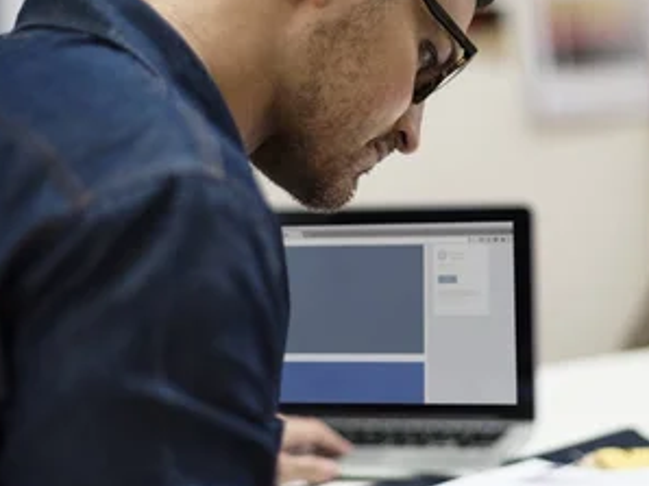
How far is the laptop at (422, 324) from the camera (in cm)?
168.0
